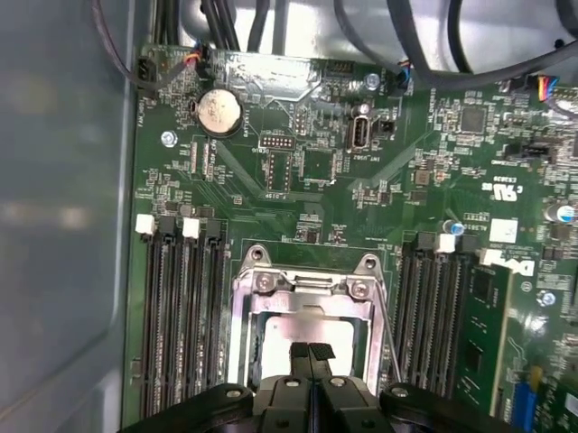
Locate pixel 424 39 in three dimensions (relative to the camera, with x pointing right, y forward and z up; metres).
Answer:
(0.072, 0.186, 0.096)

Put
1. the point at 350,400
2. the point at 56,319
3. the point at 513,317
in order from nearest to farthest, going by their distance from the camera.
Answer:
the point at 350,400 → the point at 56,319 → the point at 513,317

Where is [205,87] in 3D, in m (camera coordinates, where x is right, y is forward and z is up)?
(-0.040, 0.172, 0.065)

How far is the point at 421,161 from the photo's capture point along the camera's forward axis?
178 millimetres

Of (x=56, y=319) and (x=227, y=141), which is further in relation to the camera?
(x=227, y=141)

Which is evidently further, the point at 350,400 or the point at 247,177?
the point at 247,177

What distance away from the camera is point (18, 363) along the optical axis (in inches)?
4.26

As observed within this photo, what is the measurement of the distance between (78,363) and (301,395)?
0.315 ft

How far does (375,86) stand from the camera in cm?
17.3

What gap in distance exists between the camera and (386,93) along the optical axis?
0.175 metres

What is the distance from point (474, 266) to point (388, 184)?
57mm

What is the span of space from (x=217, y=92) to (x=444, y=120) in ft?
0.367

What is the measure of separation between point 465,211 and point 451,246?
2.9 centimetres

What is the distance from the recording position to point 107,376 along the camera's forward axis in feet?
0.558

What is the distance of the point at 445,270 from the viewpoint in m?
0.178

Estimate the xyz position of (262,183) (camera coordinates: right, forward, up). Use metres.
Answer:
(-0.012, 0.176, 0.019)

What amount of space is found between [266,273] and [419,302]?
0.079 meters

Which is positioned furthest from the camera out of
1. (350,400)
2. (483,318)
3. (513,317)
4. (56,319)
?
(513,317)

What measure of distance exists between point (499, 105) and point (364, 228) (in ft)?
0.300

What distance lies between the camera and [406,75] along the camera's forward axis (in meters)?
0.153

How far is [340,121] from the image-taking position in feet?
0.575

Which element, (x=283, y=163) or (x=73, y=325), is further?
(x=283, y=163)

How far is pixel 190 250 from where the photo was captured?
174mm
